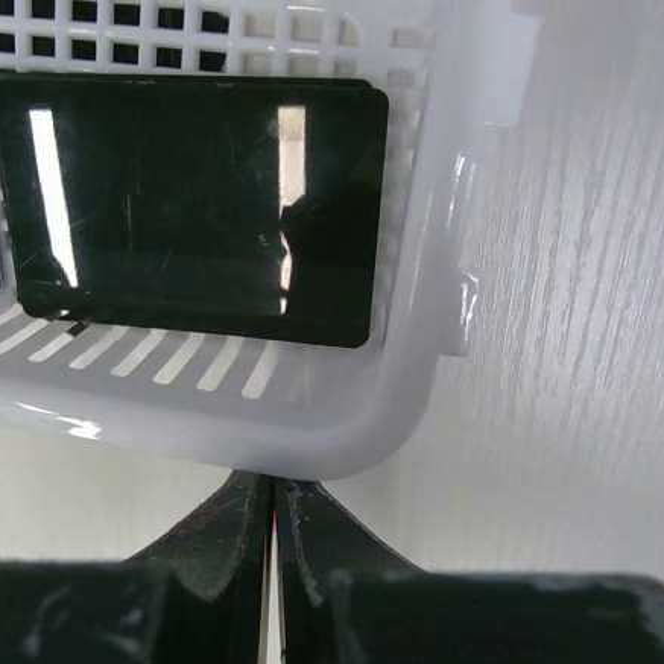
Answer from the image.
Q1. How wide is the object at column 184, row 198 where the fingers would close on it? In cm, please. Return JSON.
A1. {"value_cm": 5.6}

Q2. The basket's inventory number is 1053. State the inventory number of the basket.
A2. The basket's inventory number is 1053.

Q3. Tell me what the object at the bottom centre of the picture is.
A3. It is the dark gripper, with its two jaws close together.

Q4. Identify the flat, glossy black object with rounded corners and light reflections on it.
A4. It is a flat black rectangular panel that looks like a phone or tablet screen.

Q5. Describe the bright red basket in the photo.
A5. The basket is not red; it is white or pale grey plastic with openings in its base.

